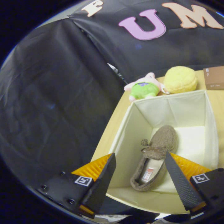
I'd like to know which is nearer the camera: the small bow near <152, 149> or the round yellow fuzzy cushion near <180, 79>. The small bow
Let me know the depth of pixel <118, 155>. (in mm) 220mm
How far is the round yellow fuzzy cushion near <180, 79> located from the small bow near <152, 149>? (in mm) 321mm
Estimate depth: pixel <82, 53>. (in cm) 63.4cm
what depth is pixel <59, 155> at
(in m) 0.450m
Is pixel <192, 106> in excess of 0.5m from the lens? No
